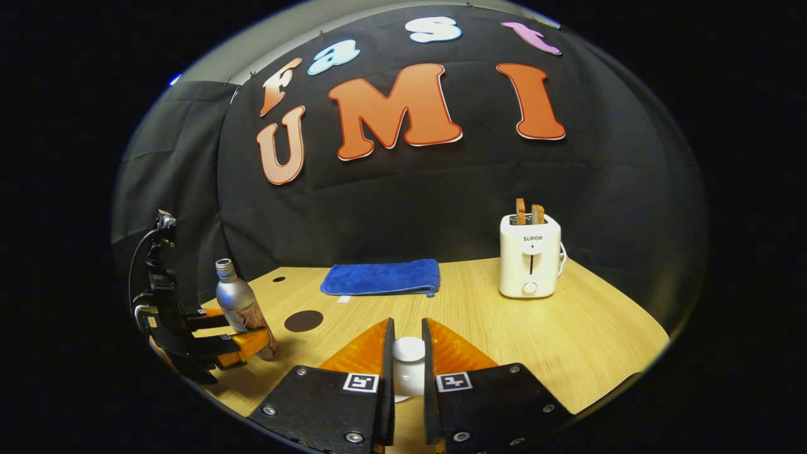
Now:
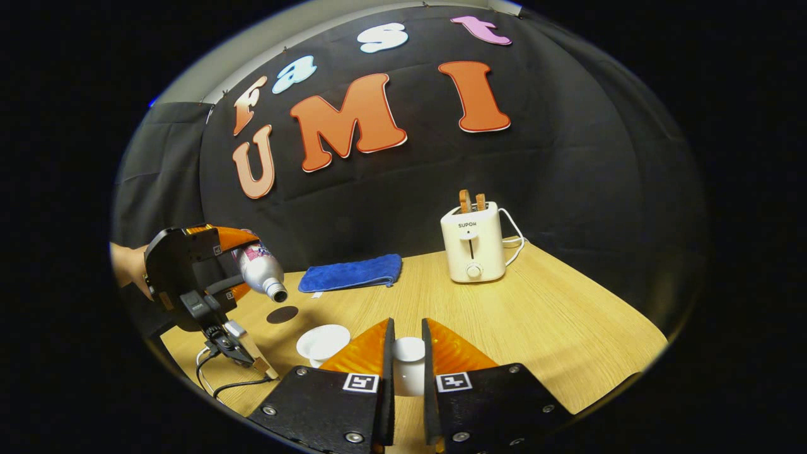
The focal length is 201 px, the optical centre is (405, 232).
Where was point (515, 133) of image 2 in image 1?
[568, 145]
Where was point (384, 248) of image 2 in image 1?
[419, 252]
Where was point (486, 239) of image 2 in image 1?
[548, 254]
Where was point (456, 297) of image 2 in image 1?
[508, 313]
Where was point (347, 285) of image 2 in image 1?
[381, 291]
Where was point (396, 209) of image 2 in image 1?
[441, 211]
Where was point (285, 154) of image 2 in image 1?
[318, 139]
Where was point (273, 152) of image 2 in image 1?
[304, 136]
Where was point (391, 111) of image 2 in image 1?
[446, 104]
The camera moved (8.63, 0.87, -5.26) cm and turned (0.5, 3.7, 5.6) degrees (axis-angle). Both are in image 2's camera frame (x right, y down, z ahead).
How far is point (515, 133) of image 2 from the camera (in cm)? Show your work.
Same point in image 1: (568, 145)
Lens distortion: too large to triangulate
Depth by eye ~ 46.1 cm
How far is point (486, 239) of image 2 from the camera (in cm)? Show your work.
Same point in image 1: (548, 254)
Lens distortion: too large to triangulate
Depth by eye ~ 36.6 cm
